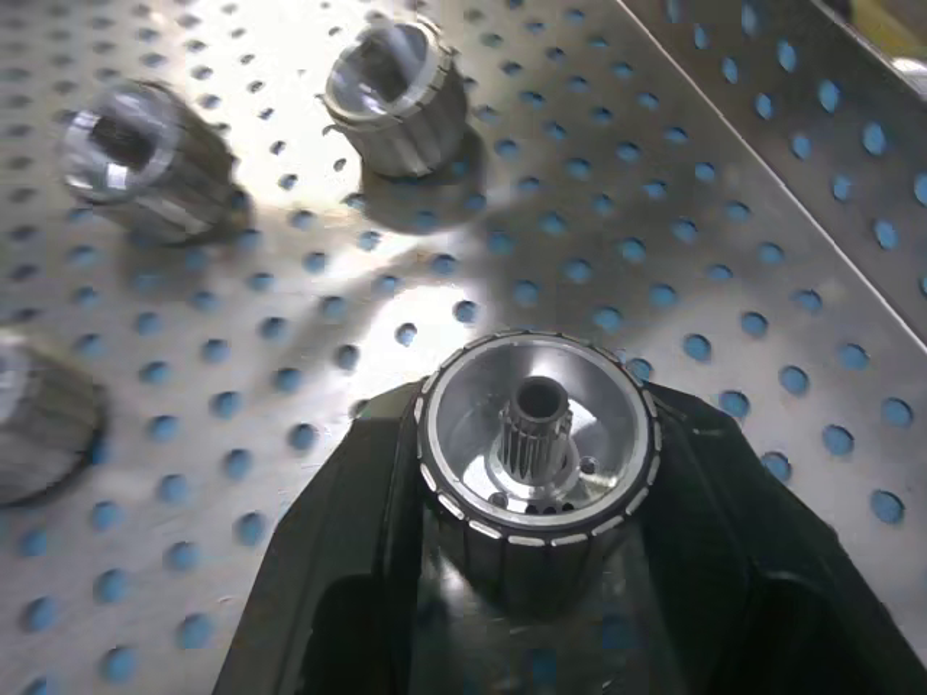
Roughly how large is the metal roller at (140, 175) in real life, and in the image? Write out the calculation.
Real size ≈ 3.4 cm
Opposite edges: (104, 215), (196, 115)
Size in the image = √((196 - 104)² + (215 - 115)²) = 136 px
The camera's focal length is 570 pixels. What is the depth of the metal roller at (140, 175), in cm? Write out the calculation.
Depth = focal length · real size / size in the image = 570 · 3.4 / 136 = 14.2 cm
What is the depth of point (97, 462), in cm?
12.1
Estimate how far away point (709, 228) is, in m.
0.133
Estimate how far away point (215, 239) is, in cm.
14.5
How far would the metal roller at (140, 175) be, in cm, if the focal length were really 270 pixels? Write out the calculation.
Depth = focal length · real size / size in the image = 270 · 3.4 / 136 = 6.8 cm
